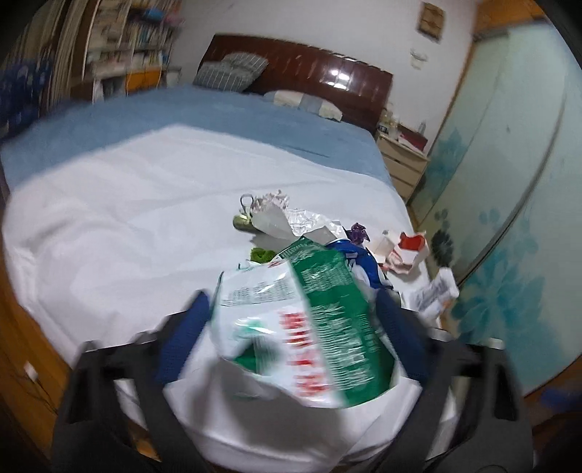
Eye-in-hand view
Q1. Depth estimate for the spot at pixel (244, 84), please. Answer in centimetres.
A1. 168.7 centimetres

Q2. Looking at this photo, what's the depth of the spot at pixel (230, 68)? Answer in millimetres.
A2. 1565 millimetres

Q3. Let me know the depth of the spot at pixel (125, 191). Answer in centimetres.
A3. 29.4 centimetres

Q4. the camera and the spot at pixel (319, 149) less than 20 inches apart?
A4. No

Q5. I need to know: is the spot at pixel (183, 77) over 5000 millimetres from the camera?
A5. No

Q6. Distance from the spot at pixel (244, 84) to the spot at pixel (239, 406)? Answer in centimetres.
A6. 219.7 centimetres

